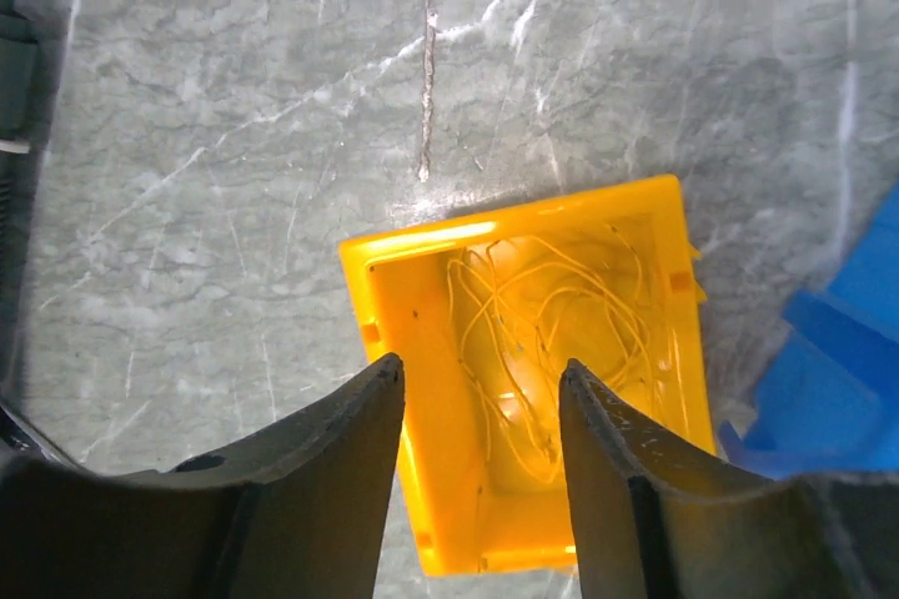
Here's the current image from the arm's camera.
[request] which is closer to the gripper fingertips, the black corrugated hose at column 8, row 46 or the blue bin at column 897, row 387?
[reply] the blue bin
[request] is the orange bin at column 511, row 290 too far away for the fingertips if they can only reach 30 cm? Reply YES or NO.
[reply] NO
